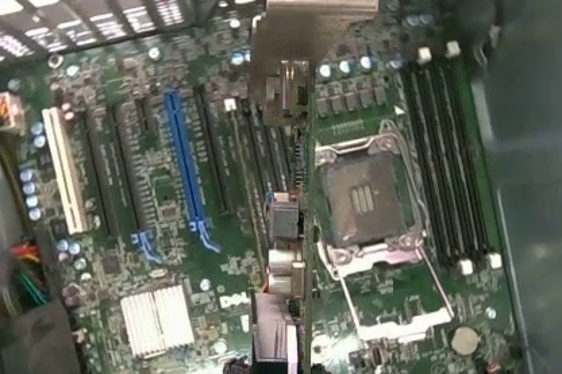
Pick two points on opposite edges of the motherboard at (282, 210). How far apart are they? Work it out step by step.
True size ≈ 31.1 cm
Edges: (45, 269), (482, 161)
Size in the image = sqrt((482 - 45)^2 + (269 - 161)^2) = 450 px
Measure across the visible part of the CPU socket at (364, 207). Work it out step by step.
True size ≈ 8.5 cm
Edges: (351, 141), (376, 261)
Size in the image = sqrt((376 - 351)^2 + (261 - 141)^2) = 123 px
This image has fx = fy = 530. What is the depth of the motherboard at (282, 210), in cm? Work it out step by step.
Distance from the camera = focal length * true size / size in the image = 530 * 31.1 / 450 = 36.6 cm
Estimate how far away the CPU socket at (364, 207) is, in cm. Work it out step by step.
Distance from the camera = focal length * true size / size in the image = 530 * 8.5 / 123 = 36.6 cm
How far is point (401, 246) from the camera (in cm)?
37.1
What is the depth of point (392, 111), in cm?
37.3
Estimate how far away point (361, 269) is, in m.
0.365
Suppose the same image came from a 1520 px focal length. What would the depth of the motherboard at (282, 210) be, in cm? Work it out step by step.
Distance from the camera = focal length * true size / size in the image = 1520 * 31.1 / 450 = 105.0 cm
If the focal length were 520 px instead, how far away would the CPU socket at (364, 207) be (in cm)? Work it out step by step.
Distance from the camera = focal length * true size / size in the image = 520 * 8.5 / 123 = 35.9 cm
